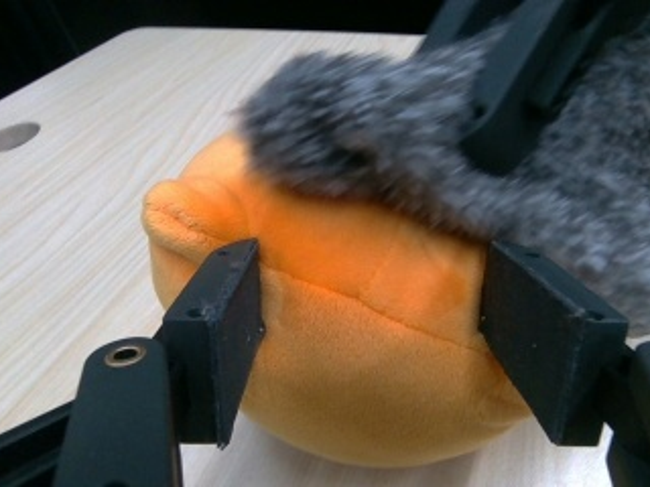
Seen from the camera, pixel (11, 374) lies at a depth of 20.6 cm.
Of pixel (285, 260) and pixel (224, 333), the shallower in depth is pixel (224, 333).
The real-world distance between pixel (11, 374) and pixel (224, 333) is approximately 19.3 cm.
